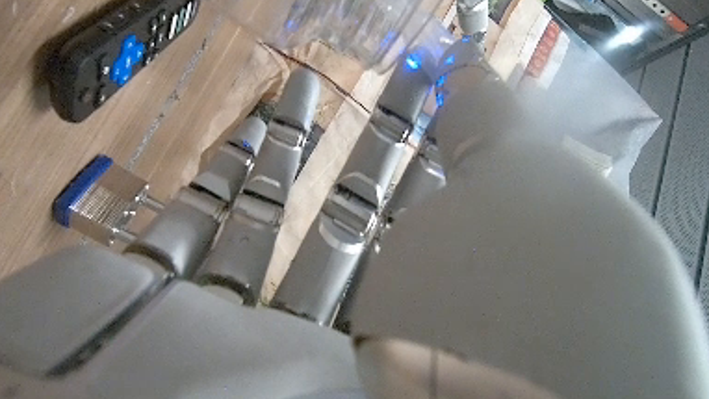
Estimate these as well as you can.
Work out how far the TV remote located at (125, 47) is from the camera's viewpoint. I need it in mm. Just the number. 207
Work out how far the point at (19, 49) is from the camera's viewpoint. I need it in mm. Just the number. 162
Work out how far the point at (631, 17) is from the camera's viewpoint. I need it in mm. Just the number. 2085
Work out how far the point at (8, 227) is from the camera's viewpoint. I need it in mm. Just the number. 218
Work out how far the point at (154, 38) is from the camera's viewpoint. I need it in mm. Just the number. 236
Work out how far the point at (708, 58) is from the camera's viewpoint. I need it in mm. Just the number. 1924
